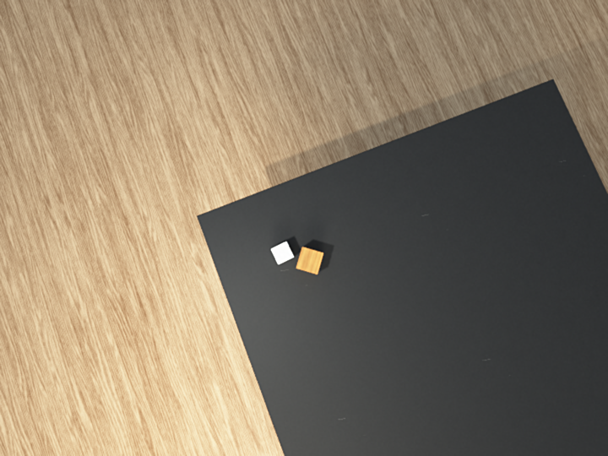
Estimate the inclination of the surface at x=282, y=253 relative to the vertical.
~90 degrees
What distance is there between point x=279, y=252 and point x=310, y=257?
~7.3 centimetres
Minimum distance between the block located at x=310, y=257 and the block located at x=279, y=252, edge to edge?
~1.2 centimetres
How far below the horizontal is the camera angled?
~85 degrees
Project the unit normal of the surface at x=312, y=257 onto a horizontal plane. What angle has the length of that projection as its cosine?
~90 degrees
